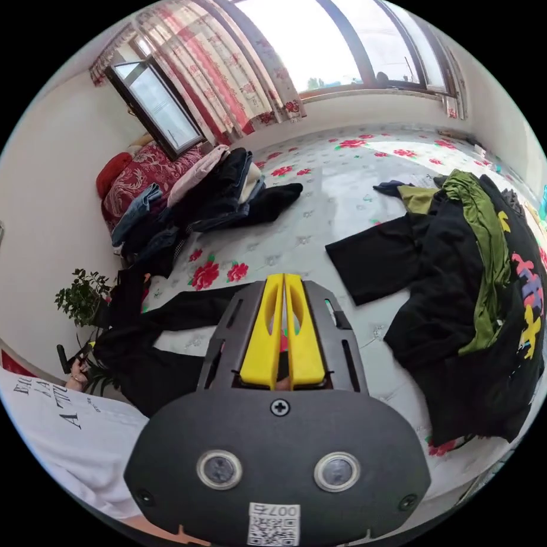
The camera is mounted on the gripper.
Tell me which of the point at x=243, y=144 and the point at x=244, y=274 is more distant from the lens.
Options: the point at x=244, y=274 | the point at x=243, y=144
the point at x=243, y=144
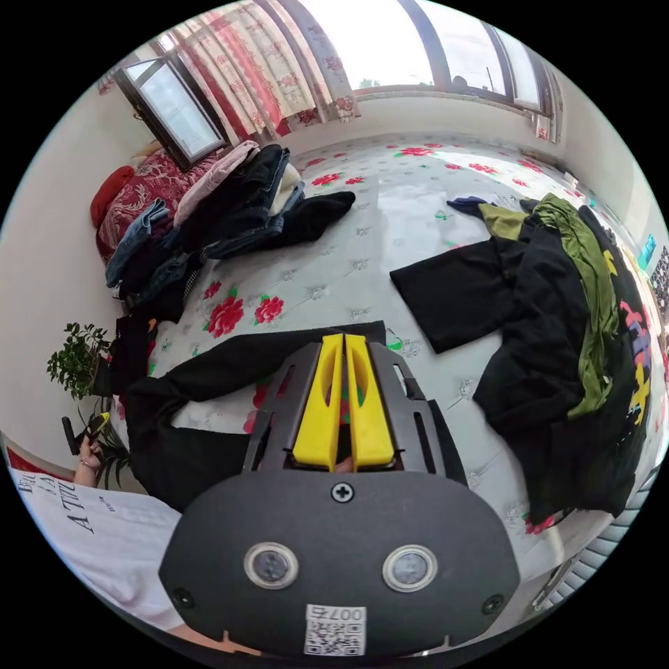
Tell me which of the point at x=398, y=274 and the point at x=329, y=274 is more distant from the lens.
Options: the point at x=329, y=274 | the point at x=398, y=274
the point at x=329, y=274
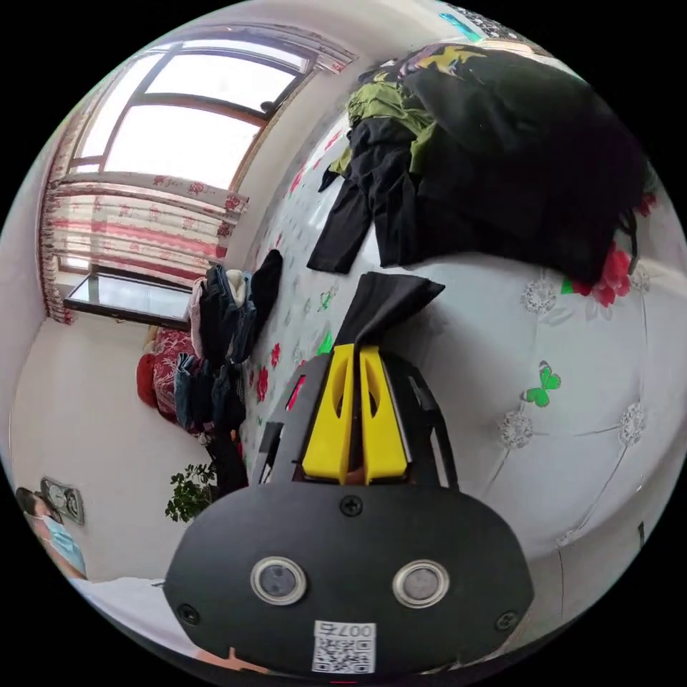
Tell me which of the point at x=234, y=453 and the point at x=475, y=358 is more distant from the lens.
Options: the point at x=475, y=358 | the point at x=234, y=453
the point at x=234, y=453
